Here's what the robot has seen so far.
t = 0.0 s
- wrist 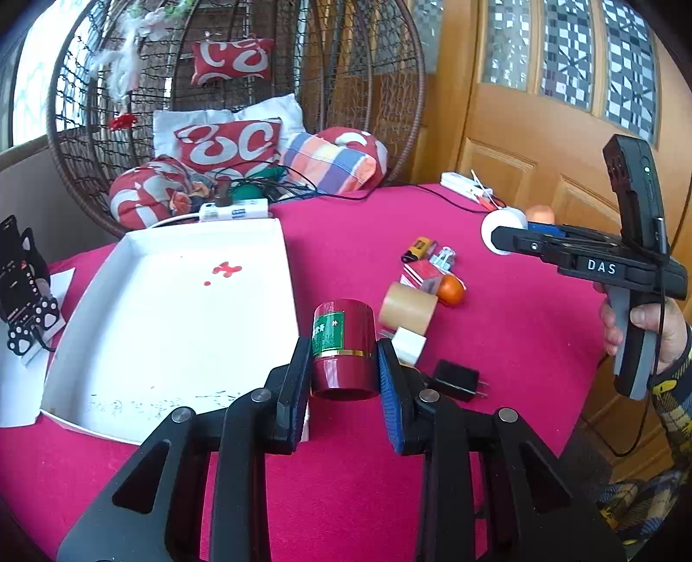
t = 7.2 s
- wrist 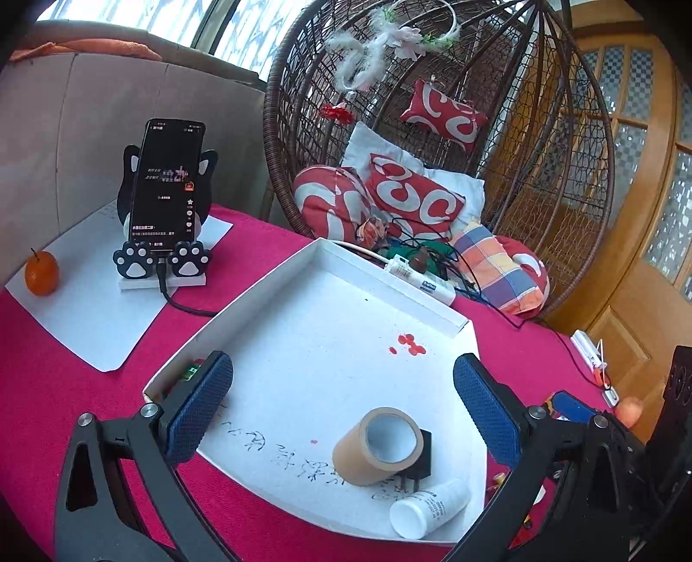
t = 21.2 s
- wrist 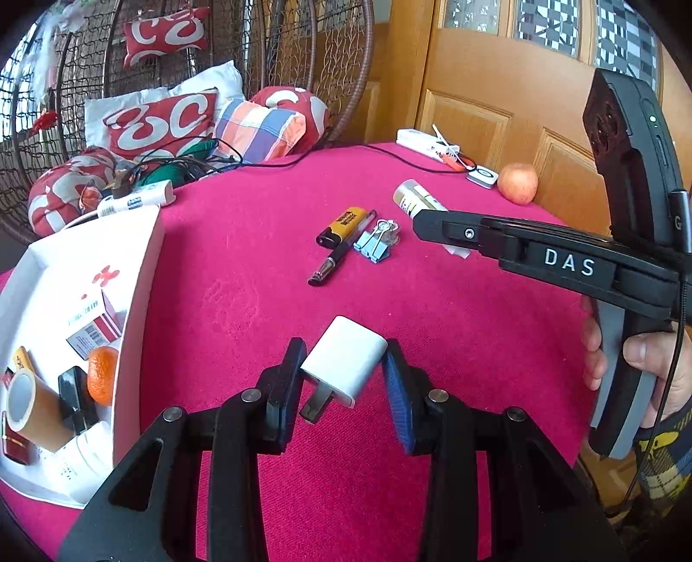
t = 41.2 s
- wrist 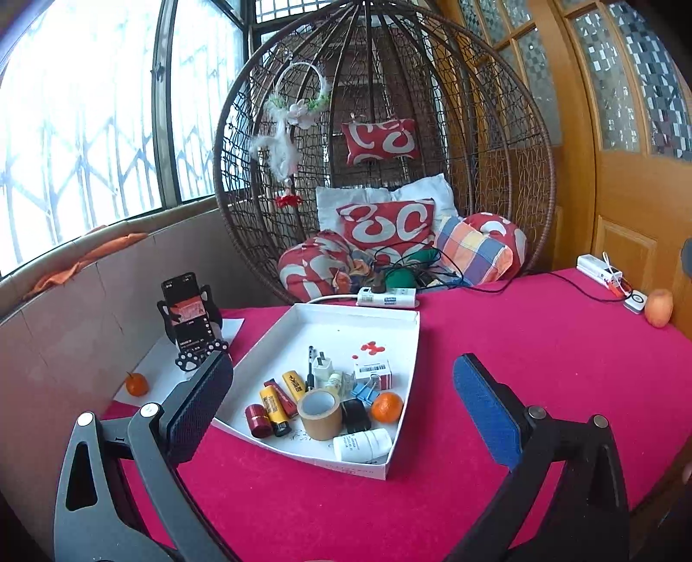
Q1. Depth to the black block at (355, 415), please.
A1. 0.296 meters.

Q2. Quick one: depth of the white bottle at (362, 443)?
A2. 0.242 meters.

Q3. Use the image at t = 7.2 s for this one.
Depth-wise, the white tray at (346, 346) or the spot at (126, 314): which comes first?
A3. The spot at (126, 314).

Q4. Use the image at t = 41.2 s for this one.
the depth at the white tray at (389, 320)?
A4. 0.482 meters.

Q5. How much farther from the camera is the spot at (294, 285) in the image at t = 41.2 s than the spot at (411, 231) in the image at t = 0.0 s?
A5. 0.172 meters.

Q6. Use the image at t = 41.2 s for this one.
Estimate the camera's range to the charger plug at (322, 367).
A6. 0.374 meters.

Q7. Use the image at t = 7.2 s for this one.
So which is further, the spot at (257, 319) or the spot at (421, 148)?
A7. The spot at (421, 148).

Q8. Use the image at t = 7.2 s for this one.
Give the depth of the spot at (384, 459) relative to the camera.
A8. 0.144 meters.

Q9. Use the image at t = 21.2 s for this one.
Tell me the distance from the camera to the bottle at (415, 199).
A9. 0.157 meters.

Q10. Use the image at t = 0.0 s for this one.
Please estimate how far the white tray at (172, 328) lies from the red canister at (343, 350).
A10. 0.229 meters.

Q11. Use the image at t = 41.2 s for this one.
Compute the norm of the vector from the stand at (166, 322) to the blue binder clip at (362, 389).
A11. 0.382 meters.

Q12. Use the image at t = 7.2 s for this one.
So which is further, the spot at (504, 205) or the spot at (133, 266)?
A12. The spot at (504, 205).

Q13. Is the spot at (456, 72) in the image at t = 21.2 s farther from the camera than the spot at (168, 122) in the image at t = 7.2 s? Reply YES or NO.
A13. YES.

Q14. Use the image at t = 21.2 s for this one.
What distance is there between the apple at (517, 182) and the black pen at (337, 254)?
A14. 0.389 meters.

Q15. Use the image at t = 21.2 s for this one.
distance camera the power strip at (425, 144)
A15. 0.539 meters.

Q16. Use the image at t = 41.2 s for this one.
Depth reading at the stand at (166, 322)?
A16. 0.428 meters.

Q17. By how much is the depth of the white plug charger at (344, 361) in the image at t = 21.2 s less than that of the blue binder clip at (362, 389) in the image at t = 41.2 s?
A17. 0.229 meters.

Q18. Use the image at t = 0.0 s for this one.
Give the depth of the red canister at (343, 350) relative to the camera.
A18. 0.102 meters.

